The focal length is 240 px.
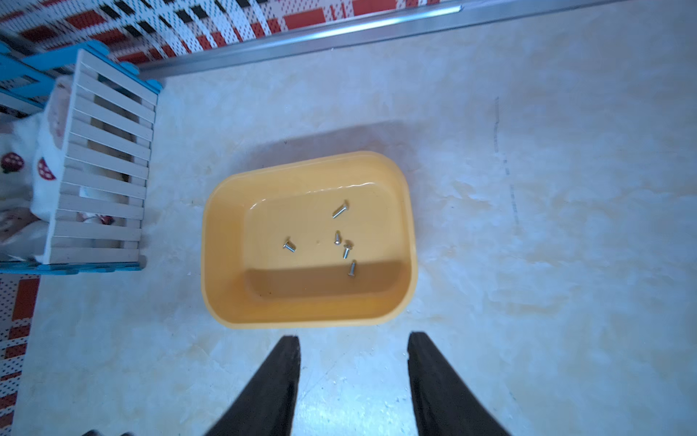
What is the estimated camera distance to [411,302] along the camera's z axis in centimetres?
29.1

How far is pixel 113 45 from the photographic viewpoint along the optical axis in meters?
0.46

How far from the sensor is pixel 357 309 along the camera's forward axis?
0.27 meters

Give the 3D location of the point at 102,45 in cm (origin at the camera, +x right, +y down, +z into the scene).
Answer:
(-35.1, -22.4, 34.6)

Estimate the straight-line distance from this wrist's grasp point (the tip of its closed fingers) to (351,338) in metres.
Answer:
0.23

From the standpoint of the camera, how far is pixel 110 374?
1.231 ft

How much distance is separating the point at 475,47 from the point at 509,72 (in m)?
0.05

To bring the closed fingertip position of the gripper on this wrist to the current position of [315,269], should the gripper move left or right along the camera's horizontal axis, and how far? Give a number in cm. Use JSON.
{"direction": "left", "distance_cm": 4.6}

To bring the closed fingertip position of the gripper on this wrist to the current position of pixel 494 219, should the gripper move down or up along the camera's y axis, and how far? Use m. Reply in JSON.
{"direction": "up", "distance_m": 0.045}

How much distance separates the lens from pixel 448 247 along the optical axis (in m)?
0.29

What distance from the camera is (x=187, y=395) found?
1.118 ft

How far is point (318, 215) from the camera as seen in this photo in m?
0.33

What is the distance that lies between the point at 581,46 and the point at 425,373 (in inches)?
15.76

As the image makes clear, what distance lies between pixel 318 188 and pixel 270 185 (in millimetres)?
62

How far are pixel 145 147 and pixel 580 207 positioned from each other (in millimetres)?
619

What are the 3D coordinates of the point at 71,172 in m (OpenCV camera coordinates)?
(-0.365, -0.052, 0.319)

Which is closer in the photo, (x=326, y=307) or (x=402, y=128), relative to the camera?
(x=326, y=307)

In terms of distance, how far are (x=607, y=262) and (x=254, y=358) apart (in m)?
0.42

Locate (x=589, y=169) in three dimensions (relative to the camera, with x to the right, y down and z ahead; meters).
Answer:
(0.264, -0.046, 0.268)

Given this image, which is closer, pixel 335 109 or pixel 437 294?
pixel 437 294

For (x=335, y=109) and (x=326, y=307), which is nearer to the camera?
(x=326, y=307)

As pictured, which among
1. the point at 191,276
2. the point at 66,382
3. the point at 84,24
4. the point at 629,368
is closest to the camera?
the point at 629,368

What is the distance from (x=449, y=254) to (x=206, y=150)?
39.0cm

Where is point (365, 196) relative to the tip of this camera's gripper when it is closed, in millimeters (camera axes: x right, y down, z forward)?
(20, -74, 222)

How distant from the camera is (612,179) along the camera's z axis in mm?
262

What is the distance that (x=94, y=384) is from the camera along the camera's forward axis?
379 mm

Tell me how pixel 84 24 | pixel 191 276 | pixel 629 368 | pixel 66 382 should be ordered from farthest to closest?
pixel 84 24 > pixel 66 382 > pixel 191 276 > pixel 629 368
